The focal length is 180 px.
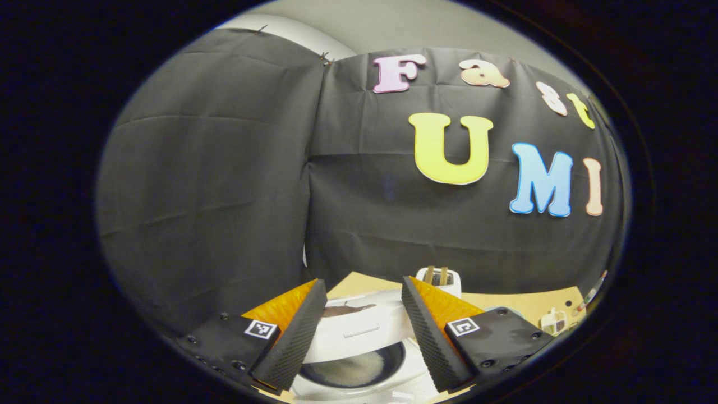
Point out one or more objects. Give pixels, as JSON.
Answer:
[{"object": "open rice cooker", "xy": [359, 353]}]

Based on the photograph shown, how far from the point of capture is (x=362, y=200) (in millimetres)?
796

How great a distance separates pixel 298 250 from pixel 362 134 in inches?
28.52

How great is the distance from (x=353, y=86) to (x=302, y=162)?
1.799 feet

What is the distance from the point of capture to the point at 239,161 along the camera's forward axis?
59.9cm

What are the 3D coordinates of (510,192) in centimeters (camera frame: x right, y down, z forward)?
(60.1, -5.4, 52.0)

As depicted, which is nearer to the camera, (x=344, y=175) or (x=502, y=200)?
(x=502, y=200)

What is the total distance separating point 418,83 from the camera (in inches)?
24.74

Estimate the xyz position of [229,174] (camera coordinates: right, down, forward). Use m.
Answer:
(-0.525, -0.140, 0.575)

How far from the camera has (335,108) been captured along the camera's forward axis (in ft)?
2.67

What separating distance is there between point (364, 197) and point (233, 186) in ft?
1.88

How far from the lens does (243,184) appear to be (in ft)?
2.06

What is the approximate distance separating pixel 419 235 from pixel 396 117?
591 mm

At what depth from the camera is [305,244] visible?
965 millimetres

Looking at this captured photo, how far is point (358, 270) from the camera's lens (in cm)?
84.4

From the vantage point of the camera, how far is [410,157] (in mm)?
687

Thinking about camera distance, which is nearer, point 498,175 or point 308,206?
point 498,175
